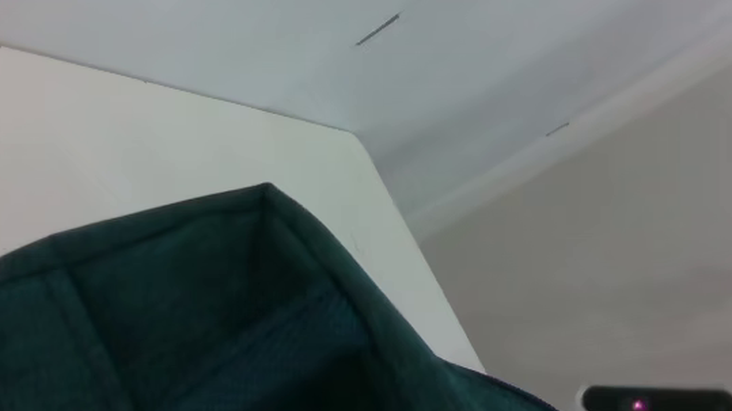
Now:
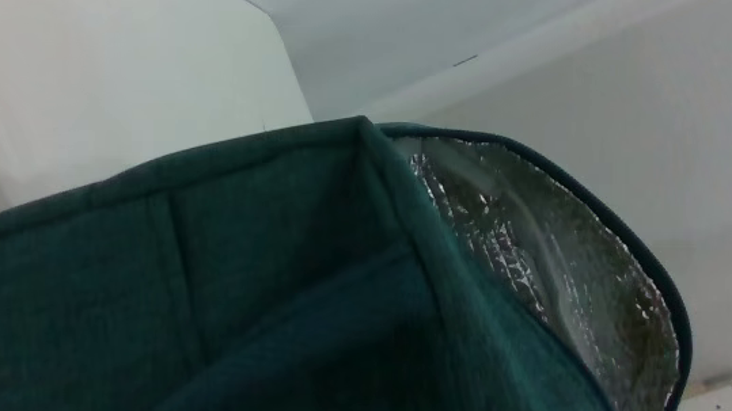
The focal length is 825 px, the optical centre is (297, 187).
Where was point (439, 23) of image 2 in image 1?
[521, 107]
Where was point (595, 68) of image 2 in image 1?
[698, 116]
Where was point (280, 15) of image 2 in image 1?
[364, 130]
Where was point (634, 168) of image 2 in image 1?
out of view
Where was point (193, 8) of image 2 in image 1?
[280, 150]
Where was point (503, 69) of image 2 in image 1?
[601, 130]
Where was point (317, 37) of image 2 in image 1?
[403, 140]
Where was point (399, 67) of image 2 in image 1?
[492, 148]
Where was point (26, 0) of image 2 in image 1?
[137, 191]
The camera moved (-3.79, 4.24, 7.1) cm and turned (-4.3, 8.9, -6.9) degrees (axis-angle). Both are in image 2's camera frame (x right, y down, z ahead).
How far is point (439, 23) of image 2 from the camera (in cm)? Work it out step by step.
Same point in image 1: (521, 107)
Lens distortion: small
With the camera's turn undone = (521, 107) rotated by (4.3, -8.9, 6.9) degrees = (401, 67)
Shift in y = 67 - 23 = 44 px
Pixels from centre = 67 - 187 = -120 px
Depth = (focal length * move down - pixels from centre * move ahead) / shift = (825 * 4.24 - (-120) * 7.1) / 44 = (3498 - (-852)) / 44 = 4350 / 44 = 98.9 cm
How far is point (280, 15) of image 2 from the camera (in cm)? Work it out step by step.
Same point in image 1: (364, 130)
Lens distortion: small
With the camera's turn undone = (364, 130) rotated by (4.3, -8.9, 6.9) degrees = (246, 68)
Shift in y = 68 - 15 = 53 px
Pixels from centre = 68 - 187 = -119 px
Depth = (focal length * move down - pixels from centre * move ahead) / shift = (825 * 4.24 - (-119) * 7.1) / 53 = (3498 - (-844.9)) / 53 = 4342.9 / 53 = 81.9 cm
